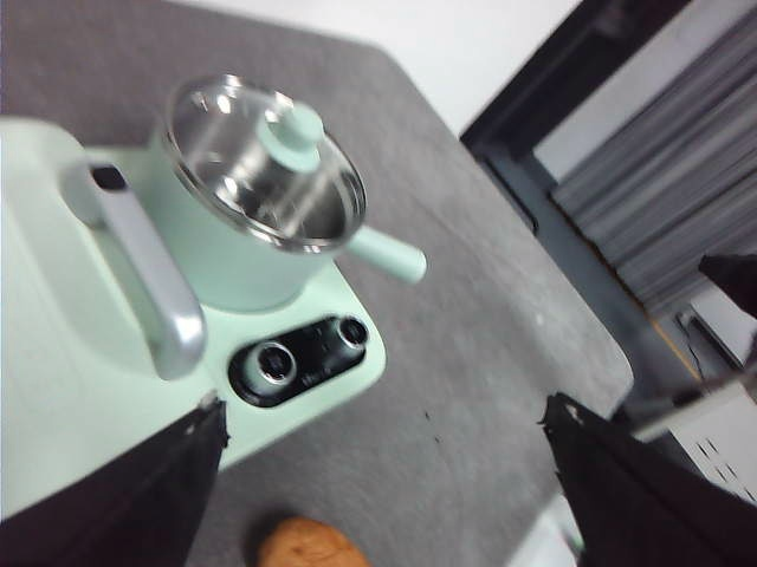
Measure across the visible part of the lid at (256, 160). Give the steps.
Real span ≈ 15.8 cm
Endpoints: (166, 119), (363, 208)
Apparent span = √((363 - 166)² + (208 - 119)²) = 216 px
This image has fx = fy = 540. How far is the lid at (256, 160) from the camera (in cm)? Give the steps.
Depth = focal length · real span / apparent span = 540 · 15.8 / 216 = 39.5 cm
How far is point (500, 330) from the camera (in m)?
0.723
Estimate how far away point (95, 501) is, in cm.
8.1
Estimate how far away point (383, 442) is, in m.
0.490
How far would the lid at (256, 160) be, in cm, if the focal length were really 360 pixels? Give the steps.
Depth = focal length · real span / apparent span = 360 · 15.8 / 216 = 26.3 cm
